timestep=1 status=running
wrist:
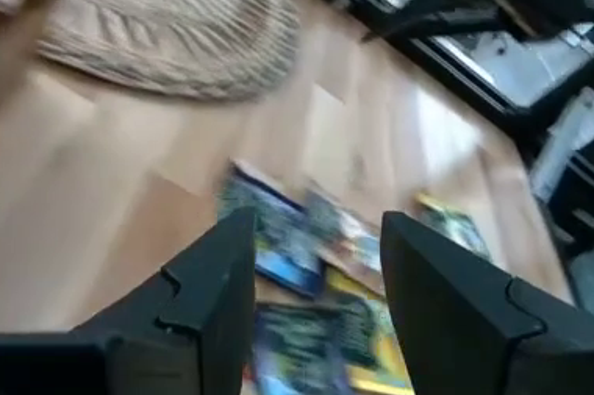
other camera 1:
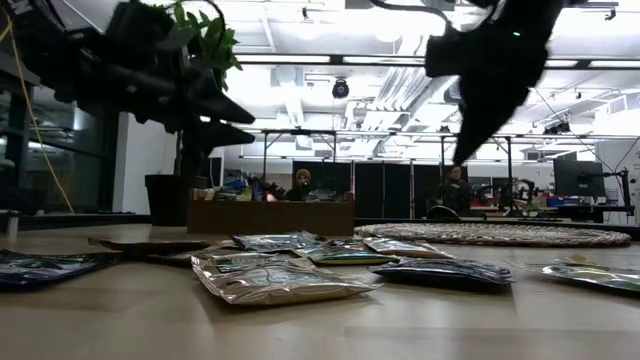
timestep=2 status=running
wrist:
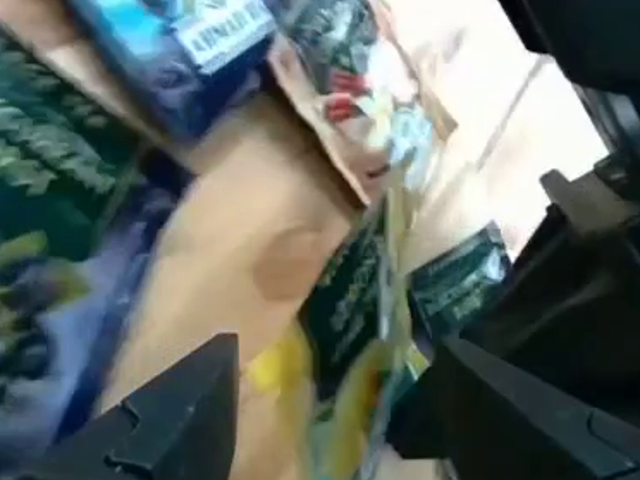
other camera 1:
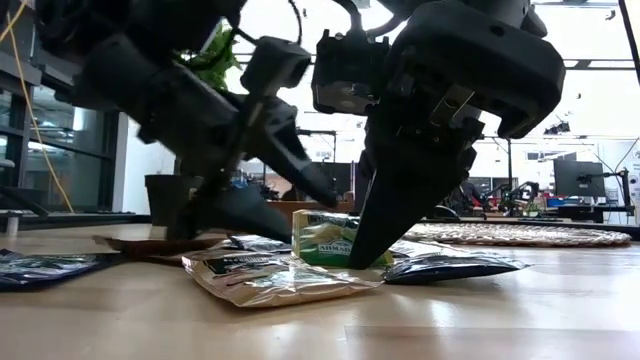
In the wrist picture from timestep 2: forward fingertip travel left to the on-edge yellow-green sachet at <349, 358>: 21 mm.
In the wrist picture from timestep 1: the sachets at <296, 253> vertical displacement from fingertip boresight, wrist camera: Down by 100 mm.
